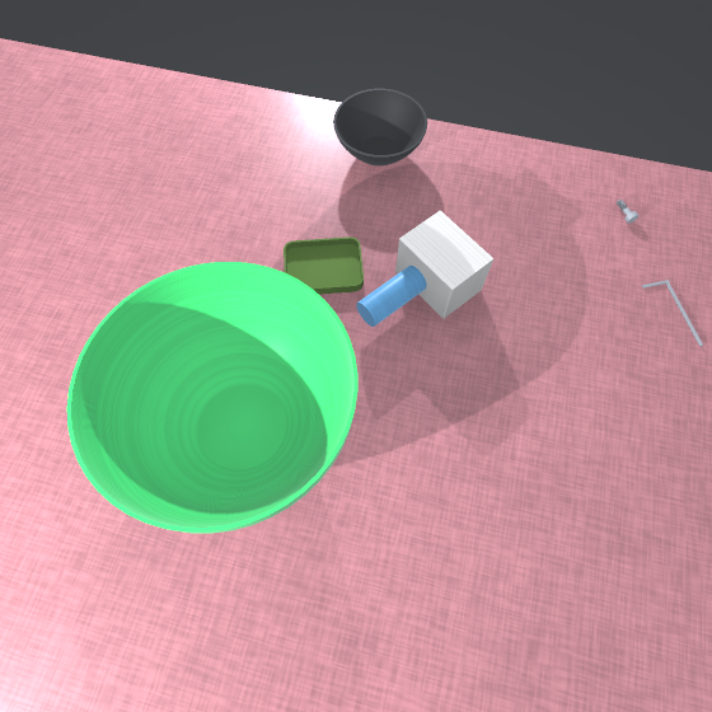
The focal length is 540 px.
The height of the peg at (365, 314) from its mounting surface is 6 cm.
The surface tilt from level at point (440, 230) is 0°.
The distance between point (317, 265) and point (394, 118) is 18 cm.
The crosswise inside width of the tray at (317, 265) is 5 cm.
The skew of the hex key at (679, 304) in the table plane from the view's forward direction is 13°.
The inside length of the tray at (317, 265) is 7 cm.
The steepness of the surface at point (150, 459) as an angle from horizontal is 53°.
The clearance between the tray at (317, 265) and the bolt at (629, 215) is 25 cm.
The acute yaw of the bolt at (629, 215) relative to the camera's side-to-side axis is 67°.
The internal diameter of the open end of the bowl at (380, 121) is 9 cm.
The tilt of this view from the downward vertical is 25°.
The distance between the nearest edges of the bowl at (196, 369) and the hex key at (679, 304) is 29 cm.
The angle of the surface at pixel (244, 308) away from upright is 28°.
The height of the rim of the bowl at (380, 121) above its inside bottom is 4 cm.
